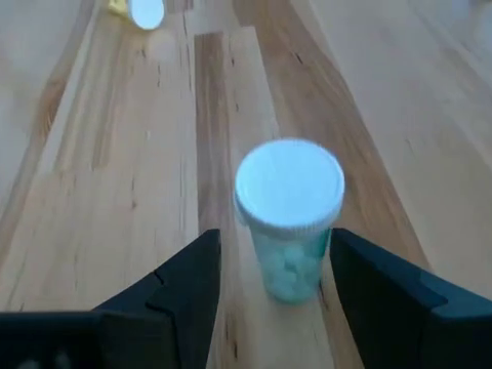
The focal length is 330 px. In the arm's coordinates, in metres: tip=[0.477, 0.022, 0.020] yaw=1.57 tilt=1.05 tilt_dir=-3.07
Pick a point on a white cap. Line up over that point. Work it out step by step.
White cap: pixel (289, 221)
Where the gripper would land: (281, 242)
Gap right in the picture ≈ 0.002 m
Gap up in the picture ≈ -0.015 m (measured in the arm's xy plane; from this camera angle, the point appears above the landing spot)
Picture right, in the arm's axes = (cos(yaw), sin(yaw)) = (cos(1.57), sin(1.57)) = (0.001, 1.000)
Picture up, in the arm's axes = (-sin(yaw), cos(yaw)) = (-1.000, 0.001)
Move = gap right * picture right + gap up * picture up = 0.002 * (0.001, 1.000) + (-0.015) * (-1.000, 0.001) = (0.015, 0.002) m
Goal = tip + move = (0.477, 0.022) + (0.015, 0.002) = (0.492, 0.024) m
Distance to move = sqrt(0.015^2 + 0.002^2) = 0.015 m
Already lined up (within 0.02 m)? 0.015 < 0.02, so yes
